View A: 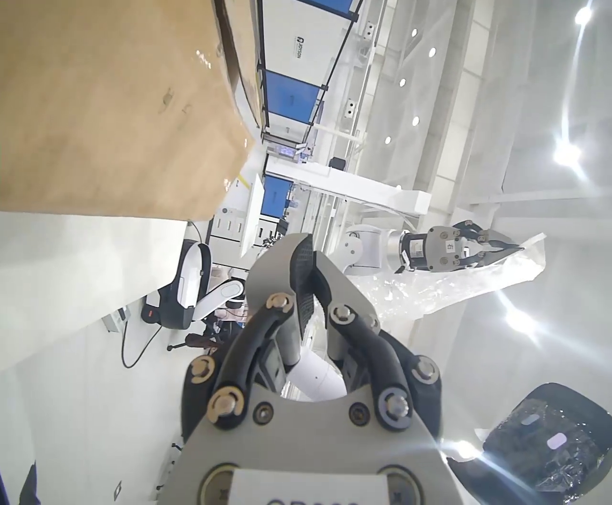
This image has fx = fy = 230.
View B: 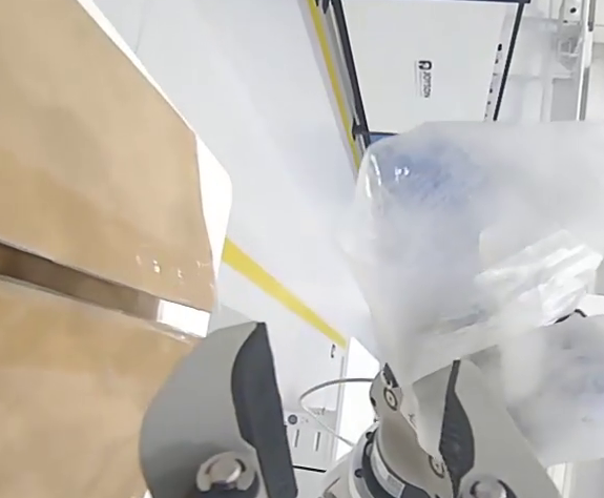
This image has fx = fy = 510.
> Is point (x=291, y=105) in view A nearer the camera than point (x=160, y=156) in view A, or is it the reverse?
Point (x=160, y=156) in view A is closer.
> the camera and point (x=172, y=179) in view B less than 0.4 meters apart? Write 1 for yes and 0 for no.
1
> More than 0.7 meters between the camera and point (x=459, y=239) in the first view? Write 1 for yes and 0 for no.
0
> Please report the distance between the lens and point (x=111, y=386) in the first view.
The camera is 1.407 meters from point (x=111, y=386) in the first view.
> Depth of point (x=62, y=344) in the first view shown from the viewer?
Close to 0.966 meters.
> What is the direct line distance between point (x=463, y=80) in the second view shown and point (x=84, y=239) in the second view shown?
Close to 3.526 meters.
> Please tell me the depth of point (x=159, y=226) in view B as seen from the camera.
Approximately 0.263 meters.
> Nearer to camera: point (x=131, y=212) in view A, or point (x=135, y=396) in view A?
Point (x=131, y=212) in view A is closest.
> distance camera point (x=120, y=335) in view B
I'd estimate 0.231 meters.
